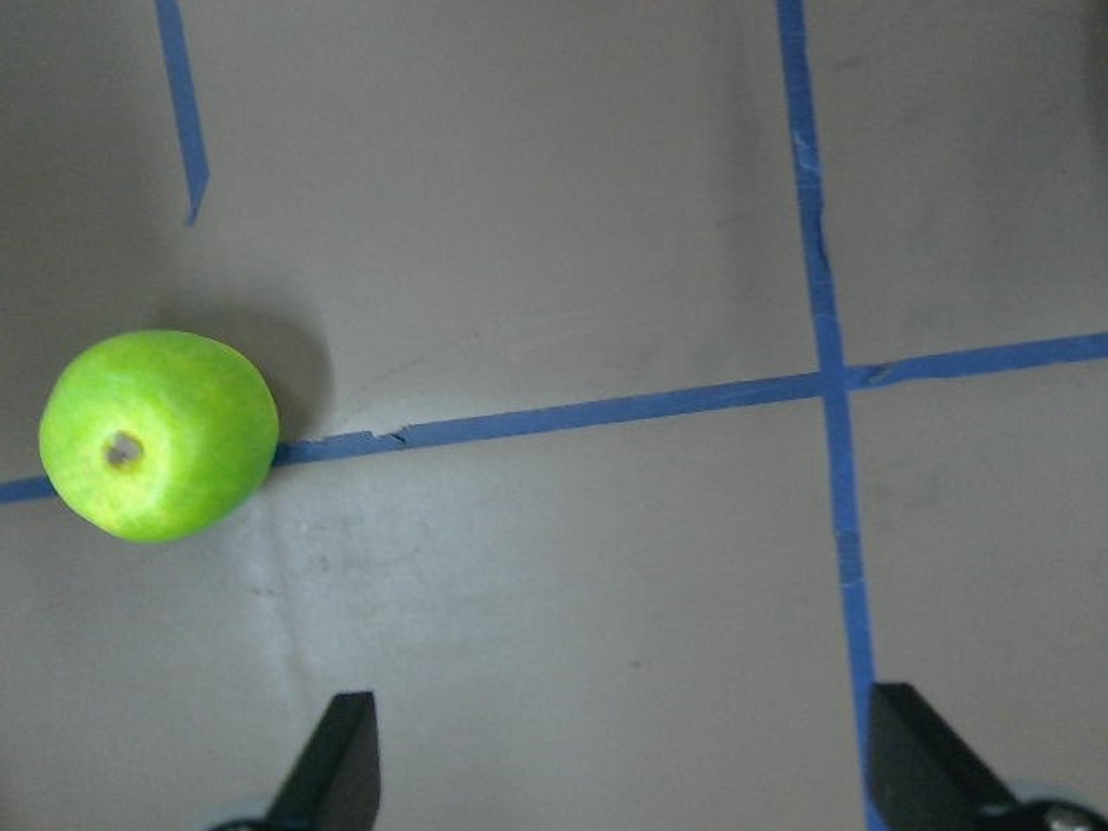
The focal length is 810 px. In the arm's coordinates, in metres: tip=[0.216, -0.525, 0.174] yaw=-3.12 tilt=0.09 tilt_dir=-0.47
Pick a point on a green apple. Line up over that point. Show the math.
Green apple: pixel (160, 419)
Spot straight below the gripper: (620, 524)
Gap right in the image ≈ -0.159 m
Gap up in the image ≈ 0.050 m
Image right, in the arm's axes = (cos(yaw), sin(yaw)) = (cos(-3.12), sin(-3.12)) = (-1.000, -0.022)
Image up, in the arm's axes = (-sin(yaw), cos(yaw)) = (0.022, -1.000)
Move = gap right × image right + gap up × image up = -0.159 × (-1.000, -0.022) + 0.050 × (0.022, -1.000) = (0.160, -0.047) m
Target = tip + move = (0.216, -0.525) + (0.160, -0.047) = (0.376, -0.572) m
Length of the move = √(0.160² + (-0.047)²) = 0.167 m
Lined up before moving (within 0.02 m)? 0.167 ≥ 0.02, so no
